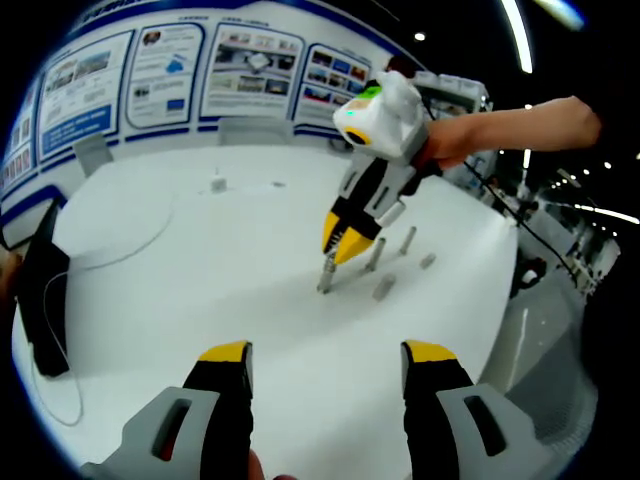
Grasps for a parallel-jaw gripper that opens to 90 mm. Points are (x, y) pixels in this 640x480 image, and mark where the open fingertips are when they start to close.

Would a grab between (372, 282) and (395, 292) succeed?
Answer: Yes

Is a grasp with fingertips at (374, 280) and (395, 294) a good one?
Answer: Yes

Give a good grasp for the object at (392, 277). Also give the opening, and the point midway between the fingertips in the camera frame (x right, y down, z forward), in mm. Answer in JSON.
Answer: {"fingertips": [[375, 279], [393, 297]], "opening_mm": 39, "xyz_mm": [89, 63, 294]}

